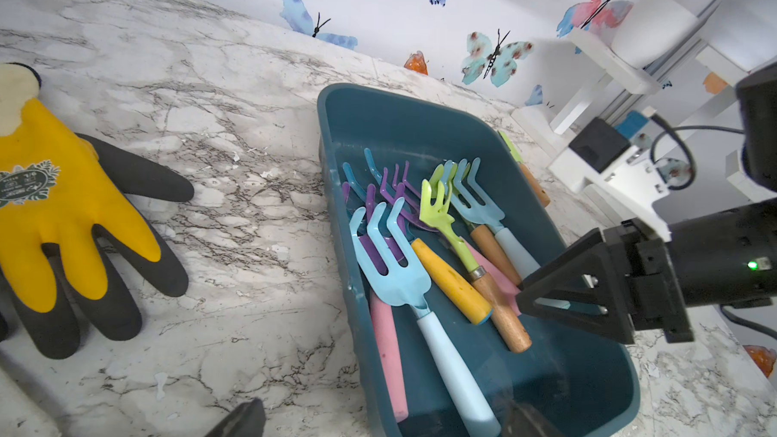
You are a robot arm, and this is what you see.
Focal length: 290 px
With x growing to the right, is centre_x minus the dark teal storage box @ (574, 375)'s x less than zero?
yes
From the camera's view, to catch the pink handle @ (379, 309) before it topples sideways into the yellow-and-black glove @ (47, 178), put the support on its left or right side?
left
If the box drawn around the yellow-and-black glove @ (47, 178) is expanded until it covers the pink handle @ (379, 309) too, which vertical edge of the box stays where it was, the right or left one?
left
